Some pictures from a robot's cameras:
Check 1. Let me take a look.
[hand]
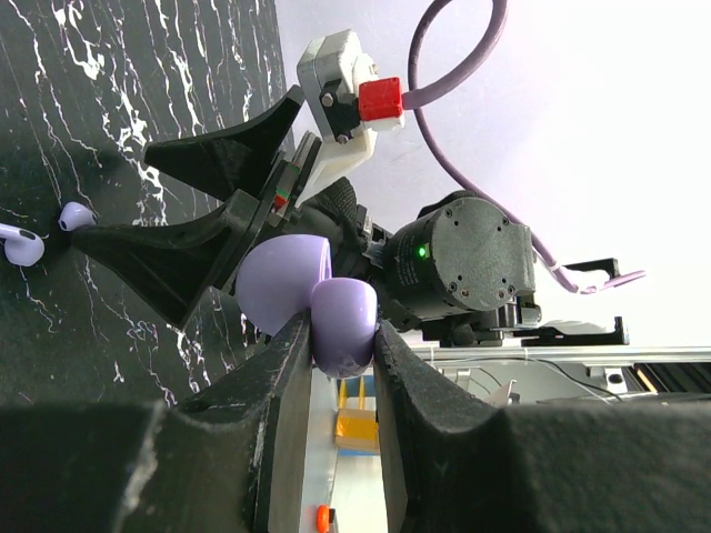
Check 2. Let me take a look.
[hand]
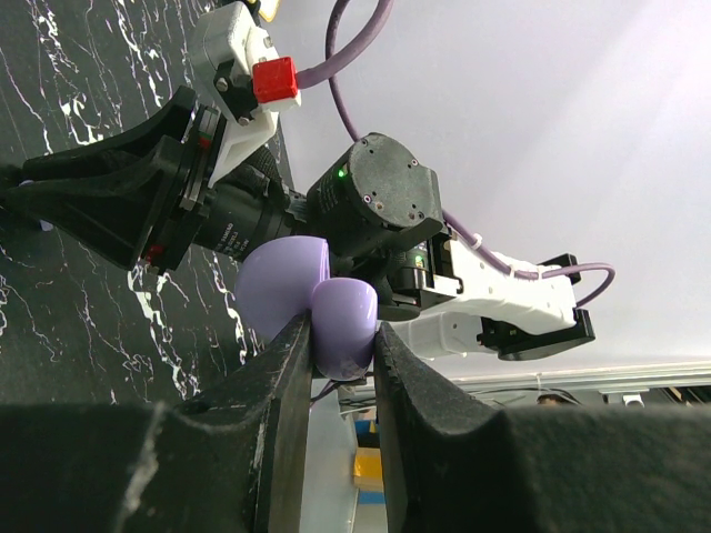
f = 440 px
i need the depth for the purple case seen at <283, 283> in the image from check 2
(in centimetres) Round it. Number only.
14
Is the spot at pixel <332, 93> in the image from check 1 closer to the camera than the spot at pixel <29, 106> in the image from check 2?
Yes.
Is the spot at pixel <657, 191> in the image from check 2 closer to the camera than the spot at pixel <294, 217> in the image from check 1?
No.
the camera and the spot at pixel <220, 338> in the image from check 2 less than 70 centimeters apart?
Yes.
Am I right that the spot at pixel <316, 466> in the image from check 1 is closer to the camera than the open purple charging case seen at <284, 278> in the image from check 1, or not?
No.
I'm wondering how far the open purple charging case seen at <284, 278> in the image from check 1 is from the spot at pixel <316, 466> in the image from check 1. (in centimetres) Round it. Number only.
80
